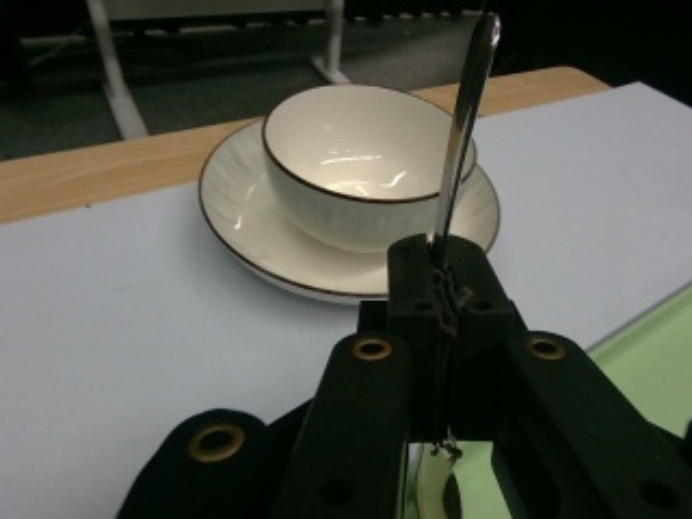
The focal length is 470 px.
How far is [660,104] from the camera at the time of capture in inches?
19.80

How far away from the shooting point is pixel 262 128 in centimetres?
24.6

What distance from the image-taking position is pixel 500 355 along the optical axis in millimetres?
77

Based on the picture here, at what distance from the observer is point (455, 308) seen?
0.085 meters

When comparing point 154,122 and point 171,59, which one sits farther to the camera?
point 171,59

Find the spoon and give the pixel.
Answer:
(463,120)

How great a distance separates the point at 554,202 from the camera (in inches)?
13.78

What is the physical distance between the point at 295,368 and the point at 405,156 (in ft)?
0.476

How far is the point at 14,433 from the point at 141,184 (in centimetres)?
19.3

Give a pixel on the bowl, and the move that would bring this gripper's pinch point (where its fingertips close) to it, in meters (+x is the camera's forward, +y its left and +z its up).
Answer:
(368, 163), offset (0.184, 0.005, 0.068)

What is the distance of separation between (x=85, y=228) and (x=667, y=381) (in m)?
0.341

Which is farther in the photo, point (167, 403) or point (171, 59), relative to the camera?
point (171, 59)

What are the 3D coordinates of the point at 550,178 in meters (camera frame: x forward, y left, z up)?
(0.372, -0.168, 0.067)

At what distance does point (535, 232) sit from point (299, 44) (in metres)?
1.932

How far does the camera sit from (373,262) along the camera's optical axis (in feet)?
0.902

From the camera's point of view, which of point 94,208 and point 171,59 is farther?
point 171,59

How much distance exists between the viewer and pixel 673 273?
0.304 m

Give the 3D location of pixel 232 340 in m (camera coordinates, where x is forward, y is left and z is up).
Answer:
(0.241, 0.056, -0.041)

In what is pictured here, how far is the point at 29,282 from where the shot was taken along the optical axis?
0.847 ft
